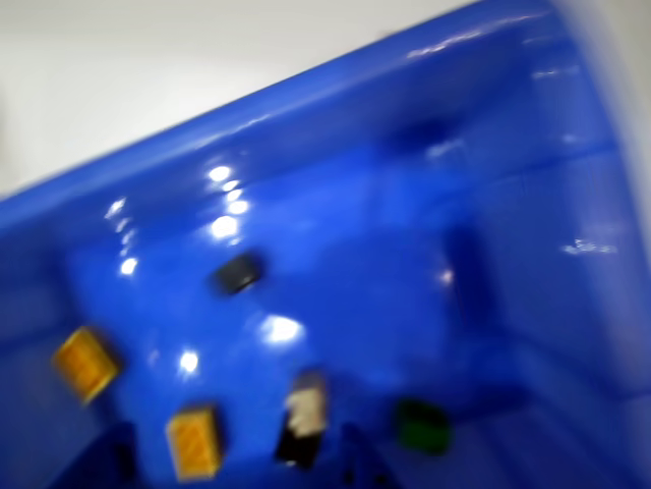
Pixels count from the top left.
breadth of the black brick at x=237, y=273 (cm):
1.3
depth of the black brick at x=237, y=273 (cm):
14.8
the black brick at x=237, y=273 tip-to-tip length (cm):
2.3
